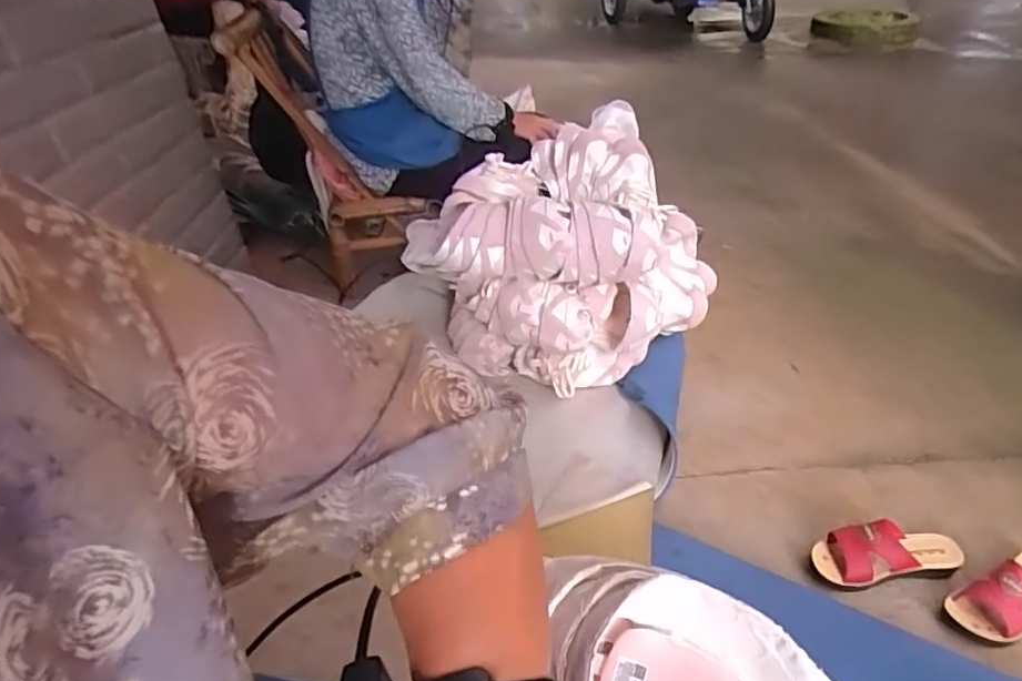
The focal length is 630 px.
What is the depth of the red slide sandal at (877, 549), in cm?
94.2
